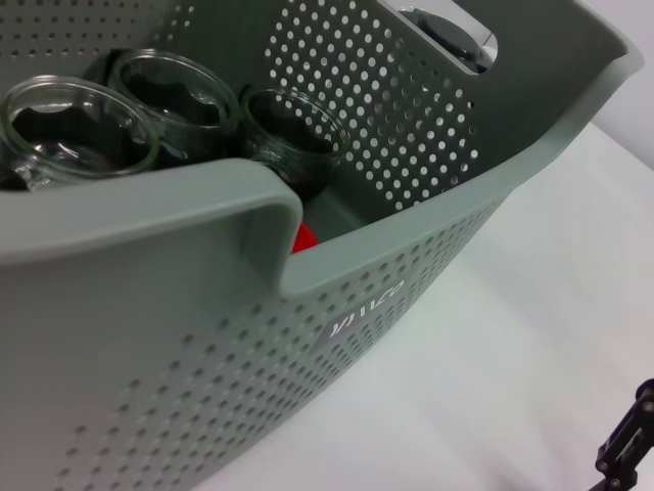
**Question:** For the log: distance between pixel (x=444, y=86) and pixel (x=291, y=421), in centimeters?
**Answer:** 21.5 cm

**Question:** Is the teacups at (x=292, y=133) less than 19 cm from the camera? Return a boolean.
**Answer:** false

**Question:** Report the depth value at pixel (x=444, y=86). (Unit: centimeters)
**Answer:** 37.6 cm

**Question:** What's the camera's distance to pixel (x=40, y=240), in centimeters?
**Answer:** 6.8 cm

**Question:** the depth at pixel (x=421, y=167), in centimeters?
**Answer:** 39.4 cm

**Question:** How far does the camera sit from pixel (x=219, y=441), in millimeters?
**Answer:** 215 mm

